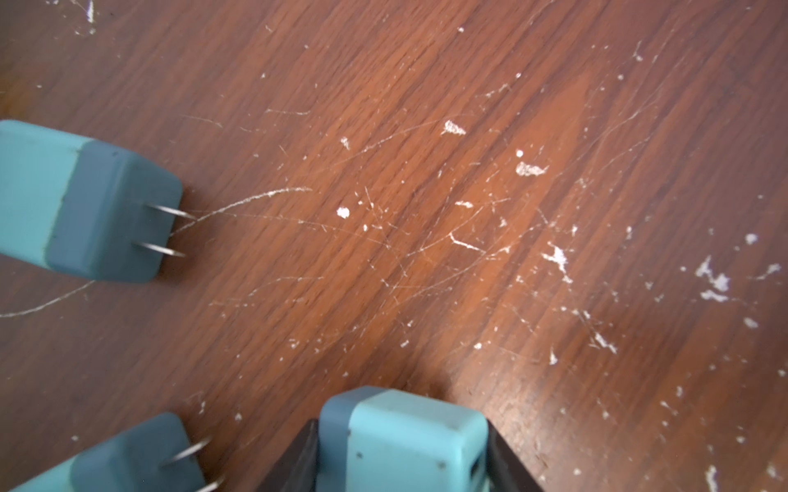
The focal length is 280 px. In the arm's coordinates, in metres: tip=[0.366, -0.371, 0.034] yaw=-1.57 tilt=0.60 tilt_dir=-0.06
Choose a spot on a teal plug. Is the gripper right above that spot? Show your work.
Teal plug: pixel (408, 438)
Where the gripper would land: (393, 411)
Offset right in the picture ≈ 0.003 m
Offset up in the picture ≈ 0.008 m (measured parallel to the ground, though from here the point appears below the landing spot)
Picture right, in the arm's axes = (cos(yaw), sin(yaw)) = (cos(-1.57), sin(-1.57)) = (0.001, -1.000)
Picture up, in the arm's axes = (-sin(yaw), cos(yaw)) = (1.000, 0.001)
Move = offset right * picture right + offset up * picture up = 0.003 * (0.001, -1.000) + 0.008 * (1.000, 0.001) = (0.008, -0.003) m
New position = tip + move = (0.366, -0.371) + (0.008, -0.003) = (0.374, -0.374) m
Distance to move = sqrt(0.008^2 + (-0.003)^2) = 0.009 m
Lined up (within 0.02 m)? 0.009 < 0.02, so yes
